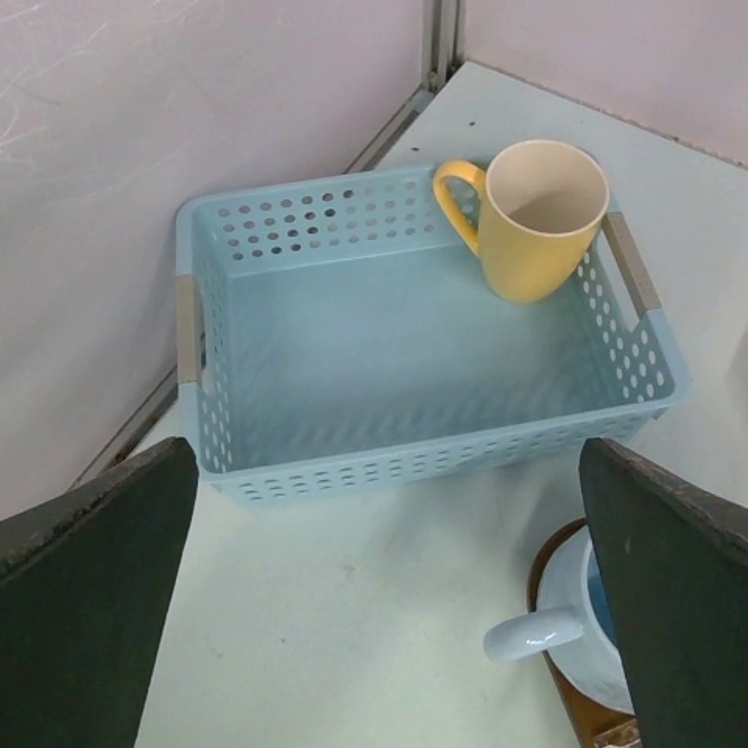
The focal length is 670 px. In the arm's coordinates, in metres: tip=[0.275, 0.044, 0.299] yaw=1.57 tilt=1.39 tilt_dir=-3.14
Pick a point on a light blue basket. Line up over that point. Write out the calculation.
Light blue basket: pixel (429, 452)
Where the gripper would land: (397, 648)
Error right in the picture ~ 0.020 m
Error up in the picture ~ 0.095 m
Picture right, in the arm's axes = (cos(yaw), sin(yaw)) = (cos(1.57), sin(1.57)) = (0.001, 1.000)
Picture up, in the arm's axes = (-sin(yaw), cos(yaw)) = (-1.000, 0.001)
Move = error right * picture right + error up * picture up = 0.020 * (0.001, 1.000) + 0.095 * (-1.000, 0.001) = (-0.095, 0.020) m
Target = tip + move = (0.275, 0.044) + (-0.095, 0.020) = (0.180, 0.064) m
Length of the move = sqrt((-0.095)**2 + 0.020**2) = 0.097 m
Lined up to begin with (within 0.02 m)? 0.097 >= 0.02, so no
